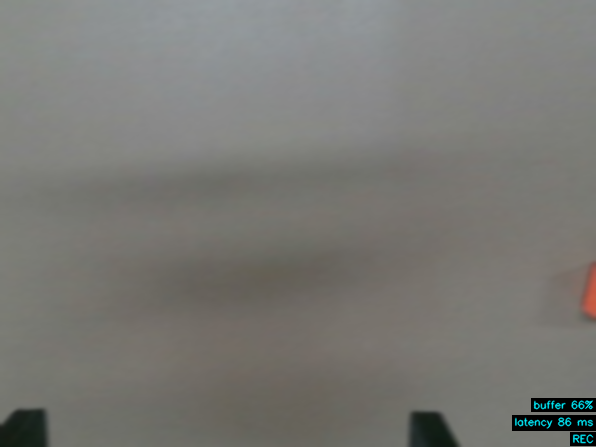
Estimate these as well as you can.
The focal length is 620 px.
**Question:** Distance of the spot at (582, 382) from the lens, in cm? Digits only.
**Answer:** 63.7

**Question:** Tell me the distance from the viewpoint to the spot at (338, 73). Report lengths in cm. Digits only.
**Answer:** 53.5

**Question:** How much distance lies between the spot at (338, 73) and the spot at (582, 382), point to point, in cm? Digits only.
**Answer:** 39.7

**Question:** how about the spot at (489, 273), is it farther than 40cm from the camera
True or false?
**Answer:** True.

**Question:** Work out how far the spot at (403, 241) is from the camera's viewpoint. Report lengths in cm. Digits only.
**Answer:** 58.2

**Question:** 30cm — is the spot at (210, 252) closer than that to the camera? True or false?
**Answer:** False.

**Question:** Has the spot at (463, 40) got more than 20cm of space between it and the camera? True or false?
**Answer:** True.

